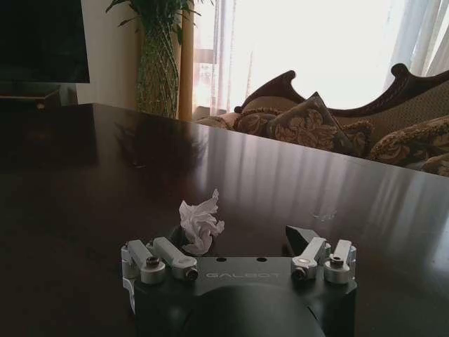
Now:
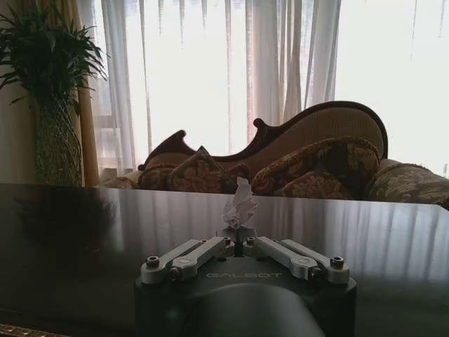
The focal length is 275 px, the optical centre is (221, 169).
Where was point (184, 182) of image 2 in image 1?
[288, 134]
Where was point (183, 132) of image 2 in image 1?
[293, 73]
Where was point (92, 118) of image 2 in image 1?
[193, 48]
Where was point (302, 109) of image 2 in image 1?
out of view
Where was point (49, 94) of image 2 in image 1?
[154, 16]
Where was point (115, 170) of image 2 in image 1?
[208, 109]
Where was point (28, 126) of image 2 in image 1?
[133, 53]
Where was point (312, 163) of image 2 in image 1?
out of view
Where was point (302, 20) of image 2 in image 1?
out of view
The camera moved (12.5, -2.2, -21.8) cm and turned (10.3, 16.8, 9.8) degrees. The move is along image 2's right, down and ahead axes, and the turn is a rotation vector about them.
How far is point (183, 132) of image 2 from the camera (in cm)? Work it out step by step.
Match in image 1: (293, 73)
Lens distortion: small
With the camera's turn undone = (293, 73) rotated by (-10.3, -16.8, -9.8) degrees = (198, 124)
Parallax in x = 198 - 183 = 15 px
Pixels from centre = 198 - 221 = -23 px
Depth = (focal length · move right - pixels from centre · move ahead) / parallax = (275 · 12.5 - (-23) · (-21.8)) / 15 = (3437.5 - 501.4) / 15 = 2936.1 / 15 = 195.7 cm
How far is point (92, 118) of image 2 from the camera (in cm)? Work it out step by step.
Match in image 1: (193, 48)
Lens distortion: small
With the camera's turn undone = (193, 48) rotated by (-10.3, -16.8, -9.8) degrees = (94, 109)
Parallax in y = 109 - 118 = -9 px, too small to triangulate
Depth by eye ≈ 268.8 cm
